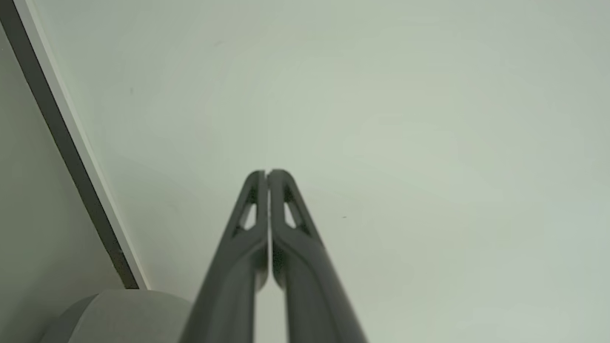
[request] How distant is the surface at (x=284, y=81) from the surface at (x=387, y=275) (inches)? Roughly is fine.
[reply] 22 inches
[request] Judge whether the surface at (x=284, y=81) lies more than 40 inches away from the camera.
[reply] no
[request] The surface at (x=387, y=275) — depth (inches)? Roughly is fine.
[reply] 36 inches
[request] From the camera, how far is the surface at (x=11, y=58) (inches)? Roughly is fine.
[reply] 22 inches
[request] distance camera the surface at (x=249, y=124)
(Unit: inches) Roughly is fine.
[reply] 27 inches
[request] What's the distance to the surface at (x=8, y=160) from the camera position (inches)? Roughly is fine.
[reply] 22 inches
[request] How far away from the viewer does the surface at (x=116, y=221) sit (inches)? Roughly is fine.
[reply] 32 inches
